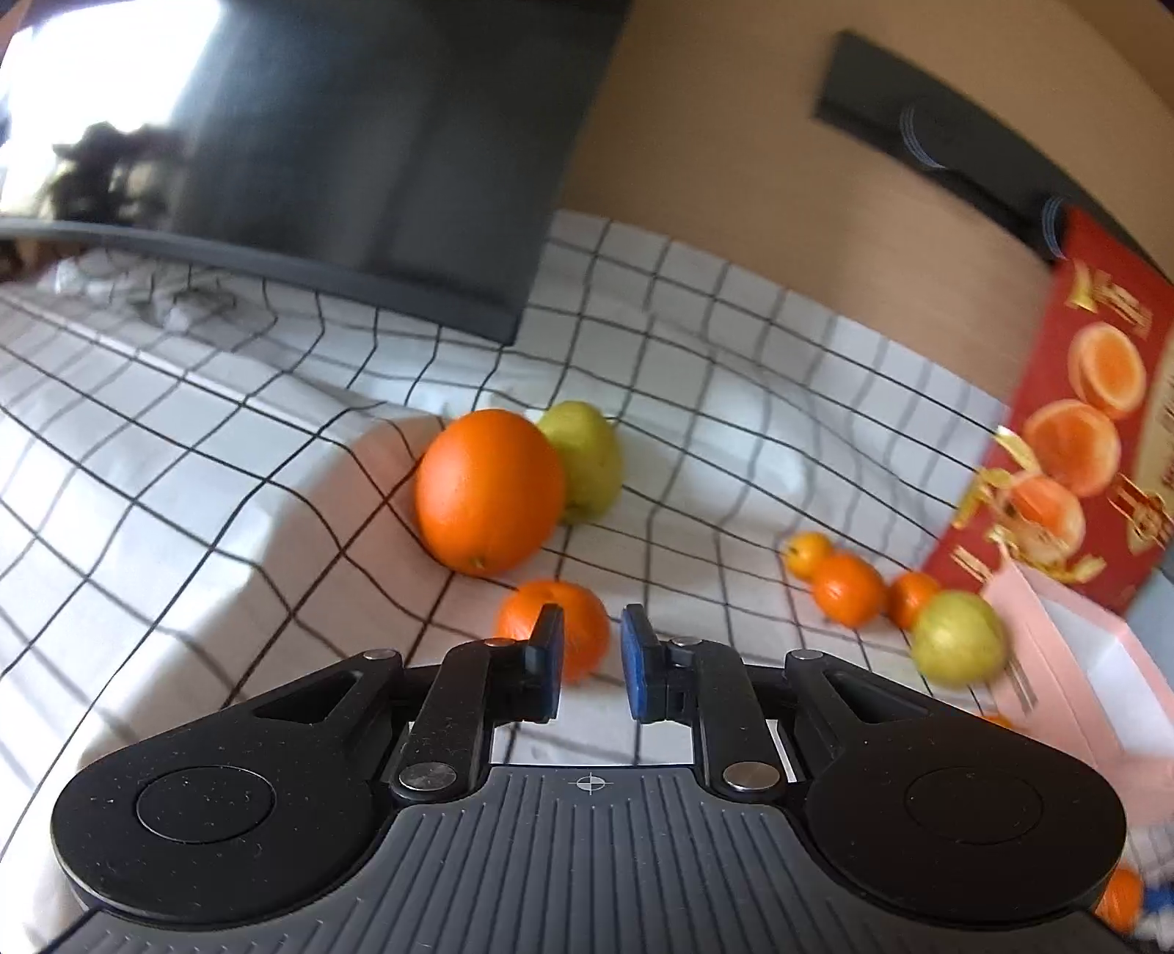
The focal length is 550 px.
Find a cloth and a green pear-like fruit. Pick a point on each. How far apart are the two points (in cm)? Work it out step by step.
Cloth: at (213, 442), depth ≈ 20.3 cm
Green pear-like fruit: at (585, 442), depth ≈ 29.1 cm
Gap in the image plane ≈ 16.5 cm
Depth gap = 29.1 - 20.3 = 8.8 cm
Distance = √(gap in the image plane² + depth gap²) = √(16.5² + 8.8²) = 18.7 cm
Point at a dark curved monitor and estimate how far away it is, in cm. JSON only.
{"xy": [368, 150], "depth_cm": 24.5}
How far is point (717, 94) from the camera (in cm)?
32.2
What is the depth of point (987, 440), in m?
0.393
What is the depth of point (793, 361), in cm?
40.1
